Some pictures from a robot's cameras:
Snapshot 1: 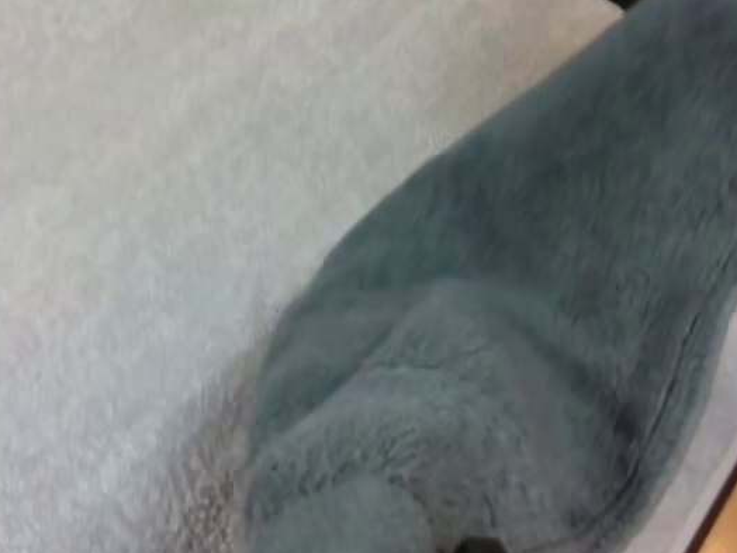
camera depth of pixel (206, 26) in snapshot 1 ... 46.3 cm.
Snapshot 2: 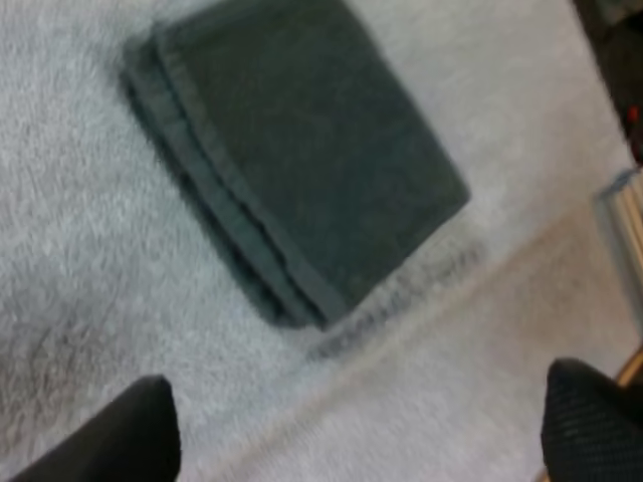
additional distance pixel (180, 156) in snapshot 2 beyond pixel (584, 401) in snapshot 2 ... 15.9 cm.
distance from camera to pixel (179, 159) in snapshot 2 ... 24.0 cm.
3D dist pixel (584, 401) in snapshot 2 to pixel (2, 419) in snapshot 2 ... 17.0 cm.
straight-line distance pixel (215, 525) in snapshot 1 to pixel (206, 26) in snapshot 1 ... 25.9 cm.
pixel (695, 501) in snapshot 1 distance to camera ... 42.9 cm.
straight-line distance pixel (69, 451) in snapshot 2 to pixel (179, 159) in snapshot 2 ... 17.9 cm.
